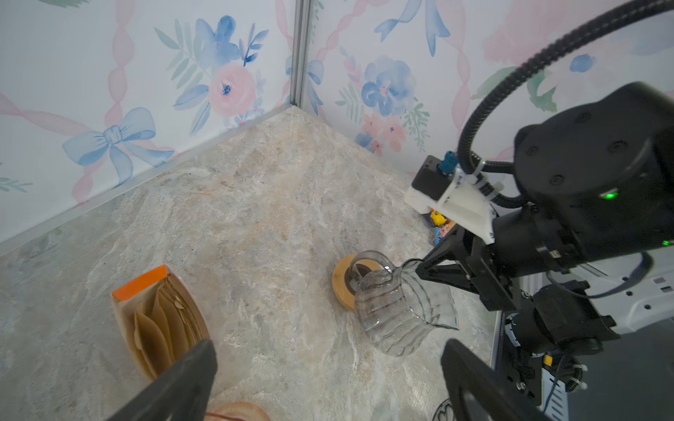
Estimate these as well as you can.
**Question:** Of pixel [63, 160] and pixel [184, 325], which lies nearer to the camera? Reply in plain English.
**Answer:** Comparing pixel [63, 160] and pixel [184, 325], the smaller distance from the camera belongs to pixel [184, 325].

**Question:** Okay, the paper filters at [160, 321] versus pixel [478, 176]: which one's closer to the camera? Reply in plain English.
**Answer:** In the comparison between the paper filters at [160, 321] and pixel [478, 176], the closer to the camera is pixel [478, 176].

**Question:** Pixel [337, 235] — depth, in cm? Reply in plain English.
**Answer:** Seen from the camera, pixel [337, 235] lies at a depth of 50.0 cm.

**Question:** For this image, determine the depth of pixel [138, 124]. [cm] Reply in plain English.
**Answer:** From where the picture was taken, pixel [138, 124] is about 45.6 cm away.

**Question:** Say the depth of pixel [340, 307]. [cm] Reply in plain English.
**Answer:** The depth of pixel [340, 307] is 41.0 cm.

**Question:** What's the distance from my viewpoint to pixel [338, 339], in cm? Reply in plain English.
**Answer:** Pixel [338, 339] lies at roughly 37.8 cm from the camera.

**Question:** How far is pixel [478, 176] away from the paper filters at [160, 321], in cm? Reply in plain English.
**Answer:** The segment joining pixel [478, 176] and the paper filters at [160, 321] has a length of 35.8 cm.

